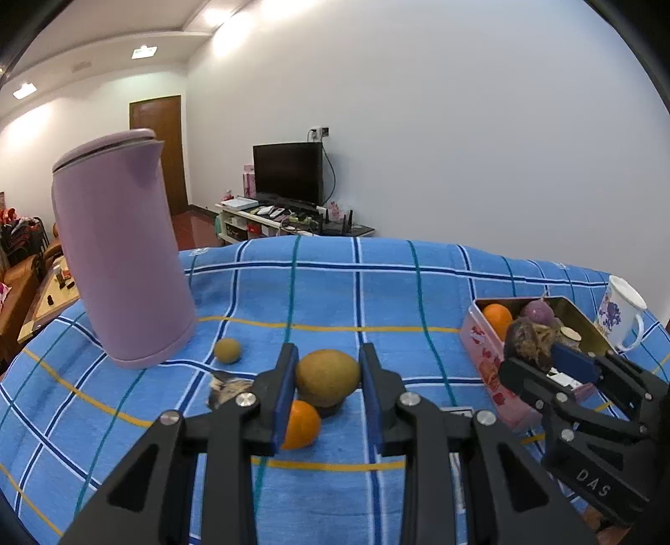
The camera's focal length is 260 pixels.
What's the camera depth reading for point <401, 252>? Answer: 32.6 cm
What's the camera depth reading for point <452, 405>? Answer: 18.8 cm
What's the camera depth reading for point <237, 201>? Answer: 212.5 cm
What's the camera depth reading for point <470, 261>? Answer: 31.7 cm
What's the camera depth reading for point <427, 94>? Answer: 100.8 cm
